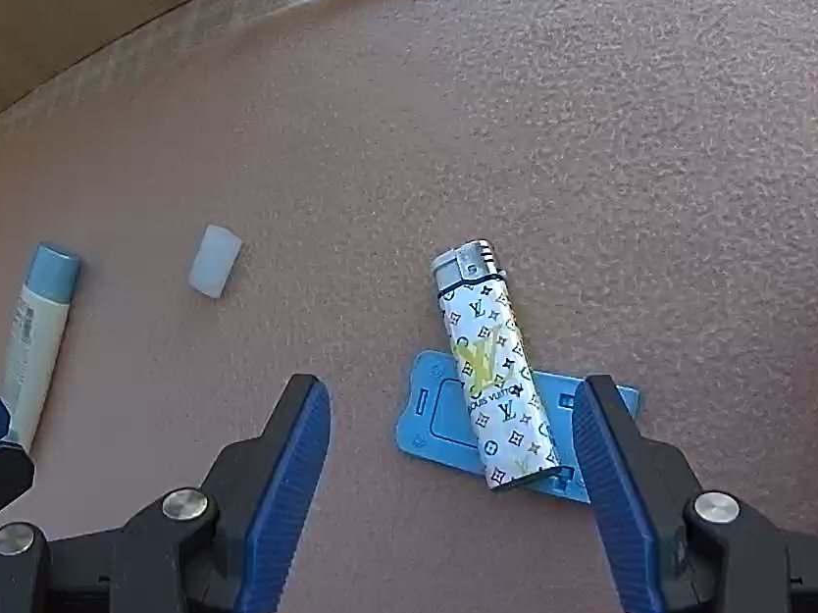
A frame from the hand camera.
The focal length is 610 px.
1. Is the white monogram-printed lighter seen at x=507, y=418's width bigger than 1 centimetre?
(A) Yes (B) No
A
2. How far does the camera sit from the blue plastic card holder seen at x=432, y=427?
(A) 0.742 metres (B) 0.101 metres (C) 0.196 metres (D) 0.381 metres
C
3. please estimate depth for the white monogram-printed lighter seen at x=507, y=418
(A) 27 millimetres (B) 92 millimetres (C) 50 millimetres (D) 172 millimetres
D
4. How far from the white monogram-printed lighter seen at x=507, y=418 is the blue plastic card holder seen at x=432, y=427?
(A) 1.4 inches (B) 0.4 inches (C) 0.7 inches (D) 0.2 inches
A
